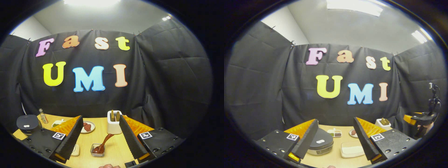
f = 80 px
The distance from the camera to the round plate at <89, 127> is 552 mm.
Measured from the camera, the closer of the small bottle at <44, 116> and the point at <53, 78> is the small bottle at <44, 116>.
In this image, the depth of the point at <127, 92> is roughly 940 mm.
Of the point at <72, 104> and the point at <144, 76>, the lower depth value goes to the point at <72, 104>.
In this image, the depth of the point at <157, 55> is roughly 734 mm.
